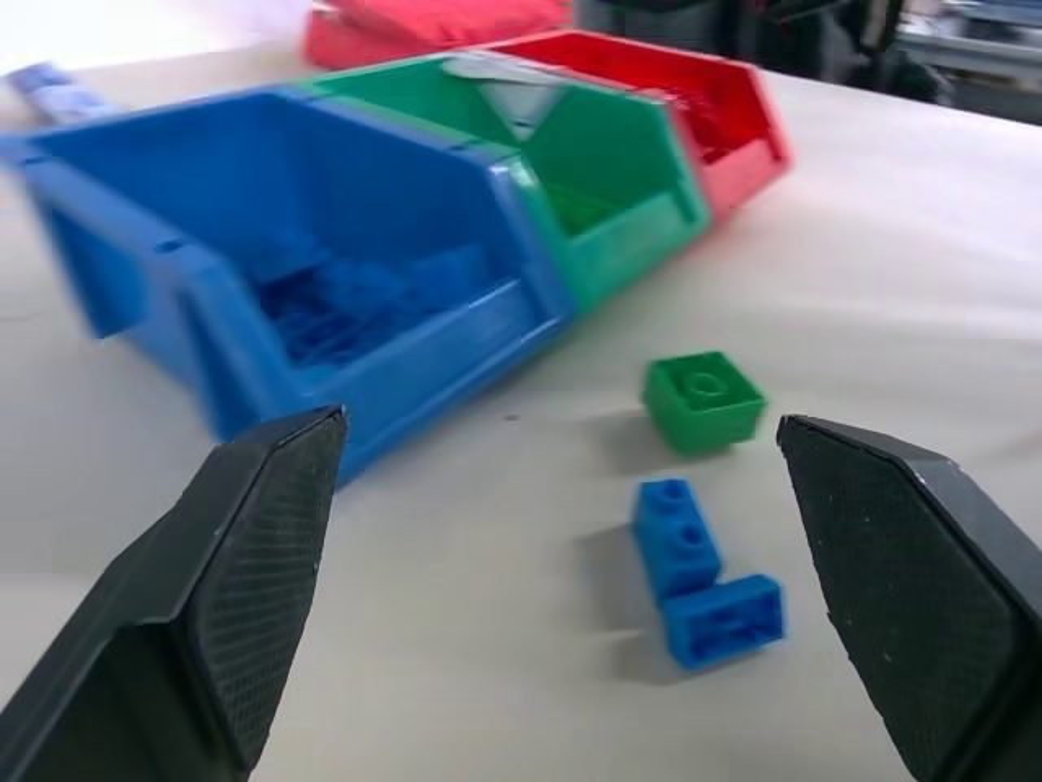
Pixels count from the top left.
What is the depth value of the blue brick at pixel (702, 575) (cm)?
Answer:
approximately 17.1 centimetres
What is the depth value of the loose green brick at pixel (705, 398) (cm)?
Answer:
approximately 22.6 centimetres
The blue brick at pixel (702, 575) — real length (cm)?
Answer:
approximately 3.4 centimetres
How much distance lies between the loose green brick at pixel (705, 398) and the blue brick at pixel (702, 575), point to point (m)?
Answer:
approximately 0.074 metres
